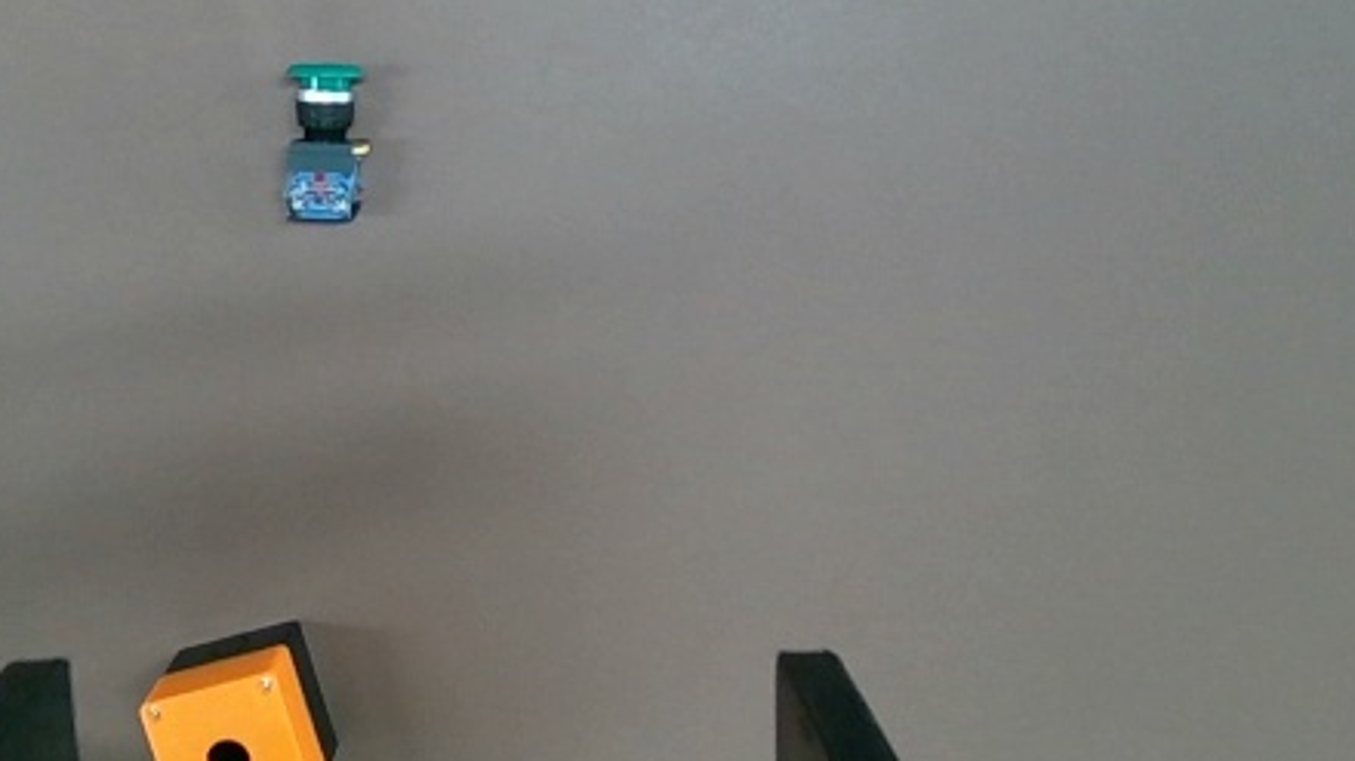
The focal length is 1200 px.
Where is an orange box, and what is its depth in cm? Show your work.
Pixel: (235, 722)
Edges: (154, 756), (324, 713)
Apparent size = √((324 - 154)² + (756 - 713)²) = 175 px
Actual size ≈ 8.7 cm
Depth = focal length · actual size / apparent size = 1200 · 8.7 / 175 = 59.7 cm
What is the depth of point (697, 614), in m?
0.644
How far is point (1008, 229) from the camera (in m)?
0.615
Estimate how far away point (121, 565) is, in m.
0.650
